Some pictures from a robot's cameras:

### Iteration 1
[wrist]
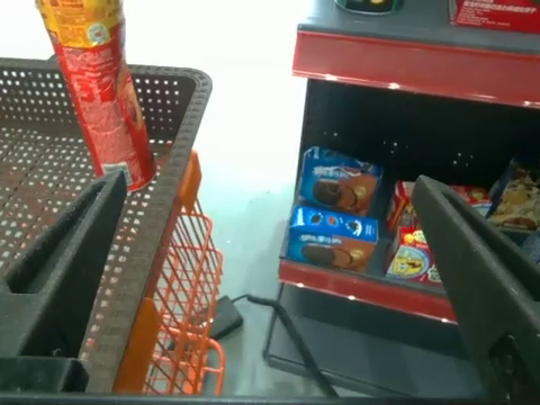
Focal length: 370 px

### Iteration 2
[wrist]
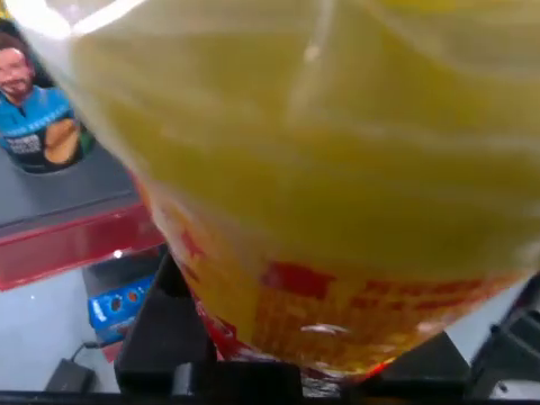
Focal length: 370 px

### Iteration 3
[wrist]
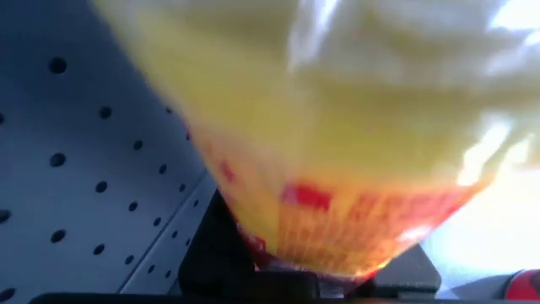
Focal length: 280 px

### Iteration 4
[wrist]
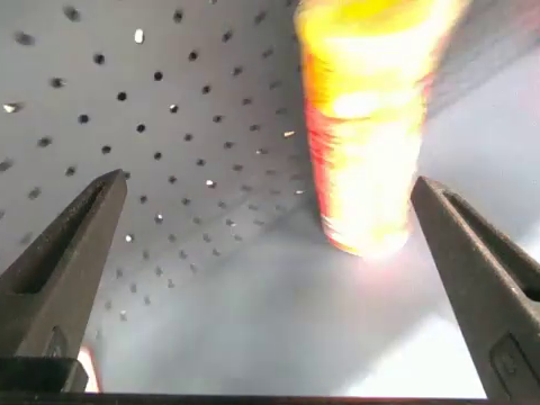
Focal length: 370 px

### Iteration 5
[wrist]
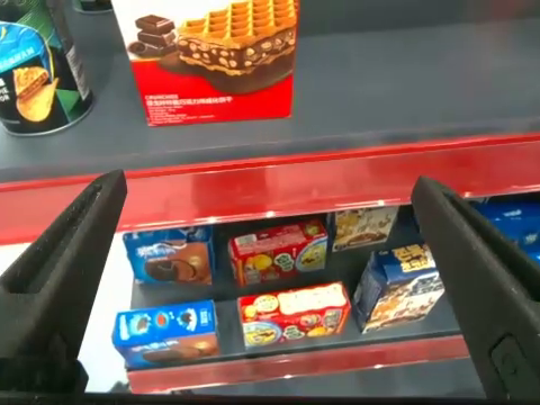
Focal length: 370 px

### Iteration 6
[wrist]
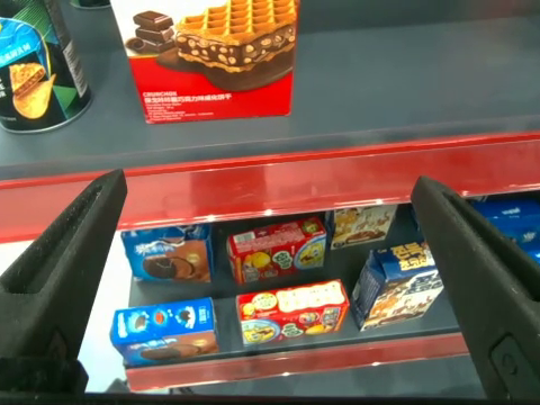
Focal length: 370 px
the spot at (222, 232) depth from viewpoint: 23 inches
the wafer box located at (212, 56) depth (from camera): 8 inches
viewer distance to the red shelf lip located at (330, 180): 9 inches
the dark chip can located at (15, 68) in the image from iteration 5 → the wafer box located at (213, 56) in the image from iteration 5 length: 4 inches
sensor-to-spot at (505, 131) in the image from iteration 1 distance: 25 inches
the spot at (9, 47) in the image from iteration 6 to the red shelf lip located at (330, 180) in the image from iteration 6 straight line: 8 inches
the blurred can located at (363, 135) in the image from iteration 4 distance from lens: 9 inches
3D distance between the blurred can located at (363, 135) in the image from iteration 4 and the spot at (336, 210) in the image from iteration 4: 3 inches
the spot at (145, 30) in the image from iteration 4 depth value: 8 inches
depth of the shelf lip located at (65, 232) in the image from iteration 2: 9 inches
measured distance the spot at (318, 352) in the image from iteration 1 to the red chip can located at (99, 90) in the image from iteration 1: 33 inches
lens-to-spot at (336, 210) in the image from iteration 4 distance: 12 inches
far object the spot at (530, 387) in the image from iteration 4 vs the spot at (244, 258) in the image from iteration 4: the spot at (244, 258) in the image from iteration 4
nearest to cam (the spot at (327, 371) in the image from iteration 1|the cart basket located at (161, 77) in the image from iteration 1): the cart basket located at (161, 77) in the image from iteration 1
